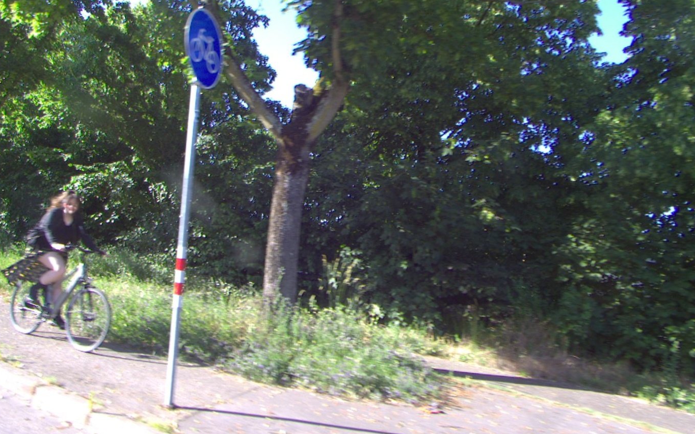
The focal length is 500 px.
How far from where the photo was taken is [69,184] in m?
16.3

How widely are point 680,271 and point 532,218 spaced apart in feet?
10.0

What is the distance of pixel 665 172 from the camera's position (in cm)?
865

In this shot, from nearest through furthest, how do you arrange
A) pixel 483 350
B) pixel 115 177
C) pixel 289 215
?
pixel 289 215 < pixel 483 350 < pixel 115 177

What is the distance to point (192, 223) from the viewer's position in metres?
12.2

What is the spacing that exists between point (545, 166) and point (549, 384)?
584 centimetres

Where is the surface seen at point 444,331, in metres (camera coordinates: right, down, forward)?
(1.86, 2.14, 9.78)

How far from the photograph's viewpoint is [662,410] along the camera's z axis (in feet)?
21.7

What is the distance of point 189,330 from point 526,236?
23.6ft

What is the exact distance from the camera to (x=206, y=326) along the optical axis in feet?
21.5

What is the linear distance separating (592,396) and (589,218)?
458 centimetres

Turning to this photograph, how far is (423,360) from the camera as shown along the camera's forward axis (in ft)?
23.4

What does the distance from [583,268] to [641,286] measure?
0.91m

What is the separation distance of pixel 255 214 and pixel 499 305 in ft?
20.1

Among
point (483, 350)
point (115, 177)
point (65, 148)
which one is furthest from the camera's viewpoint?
point (65, 148)

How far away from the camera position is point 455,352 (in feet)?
27.6

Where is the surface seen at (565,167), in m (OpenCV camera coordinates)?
(4.10, -0.88, 10.03)

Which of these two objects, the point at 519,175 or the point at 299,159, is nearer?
the point at 299,159

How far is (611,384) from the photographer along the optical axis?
7471 mm

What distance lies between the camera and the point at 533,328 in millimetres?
9051

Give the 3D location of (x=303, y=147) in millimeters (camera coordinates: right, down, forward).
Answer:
(-608, -900, 6938)

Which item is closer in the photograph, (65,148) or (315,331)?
(315,331)
